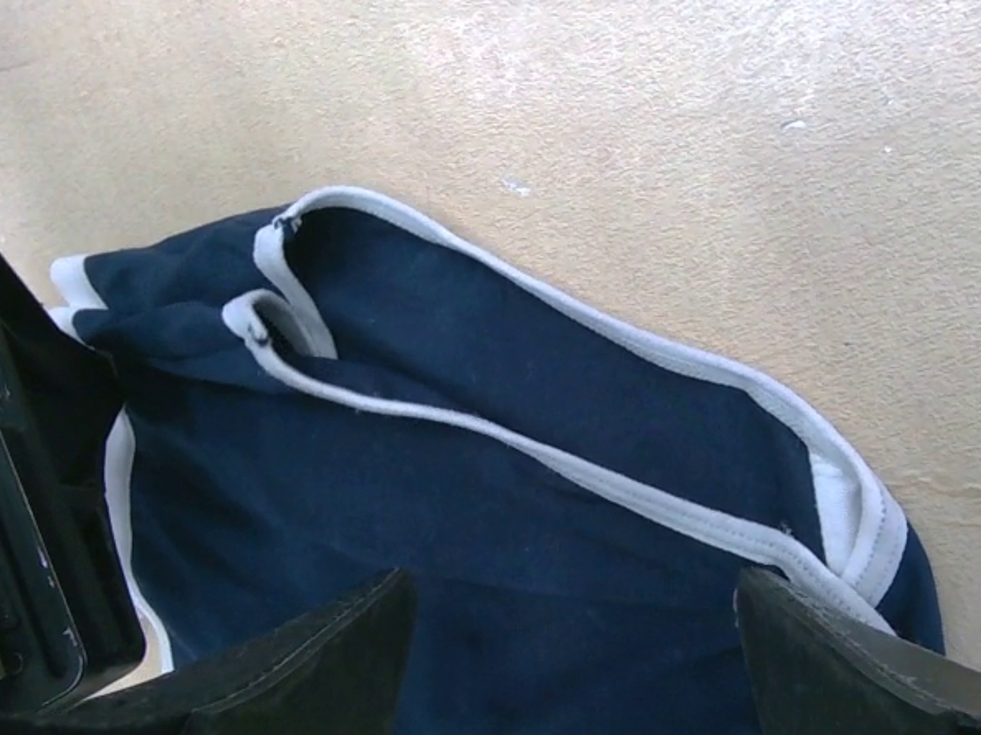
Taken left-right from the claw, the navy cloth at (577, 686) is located 0.001 meters right.
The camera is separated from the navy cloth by 0.169 meters.
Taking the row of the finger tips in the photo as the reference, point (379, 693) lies below it.
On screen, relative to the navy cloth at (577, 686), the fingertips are higher.
